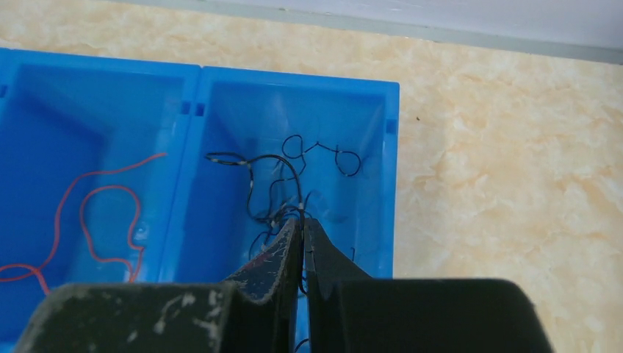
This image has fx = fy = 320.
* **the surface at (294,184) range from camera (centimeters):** 33.1
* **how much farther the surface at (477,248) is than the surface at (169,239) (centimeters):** 10.8
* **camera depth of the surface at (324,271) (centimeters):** 8.3
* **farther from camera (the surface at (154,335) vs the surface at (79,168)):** surface at (79,168)
